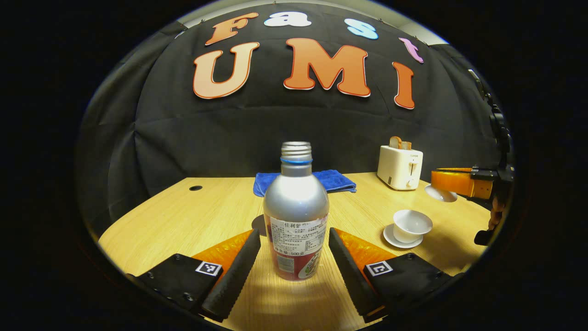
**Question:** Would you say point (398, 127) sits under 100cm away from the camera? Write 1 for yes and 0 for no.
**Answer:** 1

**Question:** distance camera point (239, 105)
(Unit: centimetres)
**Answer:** 44.4

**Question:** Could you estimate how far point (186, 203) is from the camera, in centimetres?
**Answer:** 33.9

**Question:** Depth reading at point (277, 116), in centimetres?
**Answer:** 47.9

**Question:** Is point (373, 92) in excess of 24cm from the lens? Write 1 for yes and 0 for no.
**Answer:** 1

